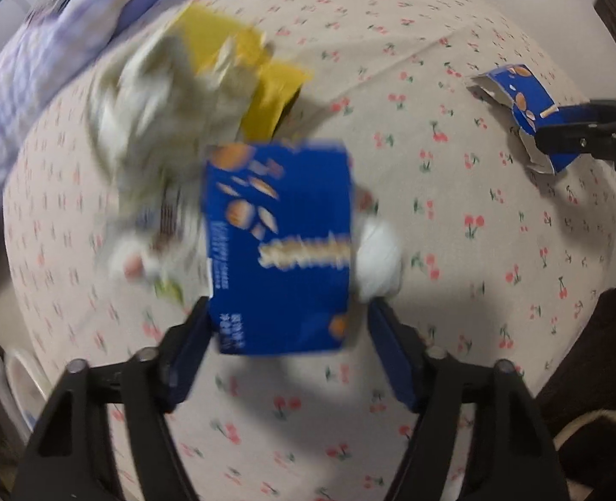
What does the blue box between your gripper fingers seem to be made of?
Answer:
Thin cardboard.
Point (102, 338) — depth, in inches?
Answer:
about 5.4 inches
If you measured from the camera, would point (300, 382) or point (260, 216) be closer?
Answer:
point (260, 216)
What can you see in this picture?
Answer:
Your gripper is over a cloth with a small cherry print, near a blue box, crumpled white and yellow items and other scraps, while another gripper at the right is by a torn blue piece of packaging.
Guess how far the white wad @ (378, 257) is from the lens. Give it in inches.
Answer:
about 4.7 inches
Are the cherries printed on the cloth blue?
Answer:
No, they're red.
